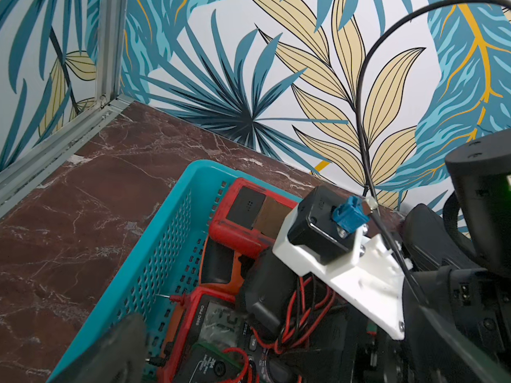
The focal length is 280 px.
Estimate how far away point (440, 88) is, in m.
0.597
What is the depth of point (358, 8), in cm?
52.3
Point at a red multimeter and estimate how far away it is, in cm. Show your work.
Pixel: (251, 213)
Endpoints: (235, 250), (266, 189)
Apparent size = √((266 - 235)² + (250 - 189)²) = 68 px
Real size ≈ 8.2 cm
Depth = focal length × real size / apparent size = 280 × 8.2 / 68 = 33.8 cm
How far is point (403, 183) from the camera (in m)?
0.731
